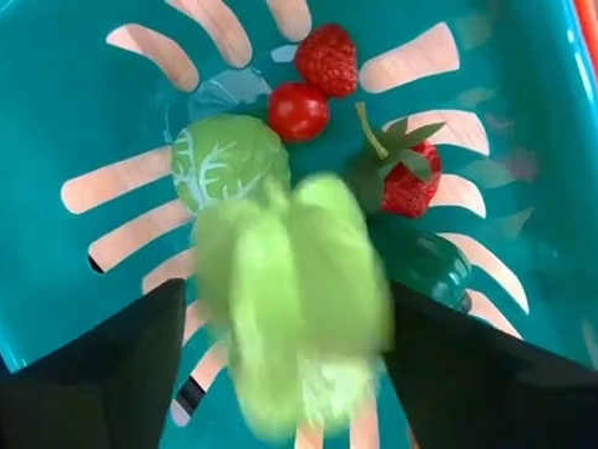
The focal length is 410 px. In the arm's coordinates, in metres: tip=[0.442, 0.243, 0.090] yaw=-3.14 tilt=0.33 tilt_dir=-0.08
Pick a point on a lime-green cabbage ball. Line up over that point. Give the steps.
Lime-green cabbage ball: at (227, 165)
Where the gripper would land: (282, 293)
Error right in the image ≈ -0.035 m
Error up in the image ≈ 0.024 m
Image right, in the arm's axes = (cos(yaw), sin(yaw)) = (cos(-3.14), sin(-3.14)) = (-1.000, -0.002)
Image up, in the arm's axes = (-sin(yaw), cos(yaw)) = (0.002, -1.000)
Move = error right * image right + error up * image up = -0.035 * (-1.000, -0.002) + 0.024 * (0.002, -1.000) = (0.035, -0.024) m
Goal = tip + move = (0.442, 0.243) + (0.035, -0.024) = (0.477, 0.219) m
Length of the move = sqrt(0.035^2 + (-0.024)^2) = 0.042 m
Lined up before the move (within 0.02 m)? 0.042 >= 0.02, so no
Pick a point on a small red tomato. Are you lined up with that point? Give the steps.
Small red tomato: at (299, 111)
Where the gripper would land: (282, 293)
Error right in the image ≈ -0.012 m (measured in the arm's xy plane; from this camera angle, the point appears right of the landing spot)
Error up in the image ≈ 0.043 m
Image right, in the arm's axes = (cos(yaw), sin(yaw)) = (cos(-3.14), sin(-3.14)) = (-1.000, -0.002)
Image up, in the arm's axes = (-sin(yaw), cos(yaw)) = (0.002, -1.000)
Move = error right * image right + error up * image up = -0.012 * (-1.000, -0.002) + 0.043 * (0.002, -1.000) = (0.012, -0.043) m
Goal = tip + move = (0.442, 0.243) + (0.012, -0.043) = (0.454, 0.200) m
Length of the move = sqrt(0.012^2 + (-0.043)^2) = 0.045 m
Lined up (within 0.02 m)? 0.045 >= 0.02, so no
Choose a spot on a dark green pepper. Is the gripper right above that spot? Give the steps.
Dark green pepper: at (434, 271)
Where the gripper would land: (282, 293)
Error right in the image ≈ 0.044 m
Error up in the image ≈ -0.010 m (measured in the arm's xy plane; from this camera angle, the point appears above the landing spot)
Image right, in the arm's axes = (cos(yaw), sin(yaw)) = (cos(-3.14), sin(-3.14)) = (-1.000, -0.002)
Image up, in the arm's axes = (-sin(yaw), cos(yaw)) = (0.002, -1.000)
Move = error right * image right + error up * image up = 0.044 * (-1.000, -0.002) + (-0.010) * (0.002, -1.000) = (-0.044, 0.010) m
Goal = tip + move = (0.442, 0.243) + (-0.044, 0.010) = (0.398, 0.253) m
Length of the move = sqrt((-0.044)^2 + 0.010^2) = 0.045 m
Lined up (within 0.02 m)? 0.045 >= 0.02, so no
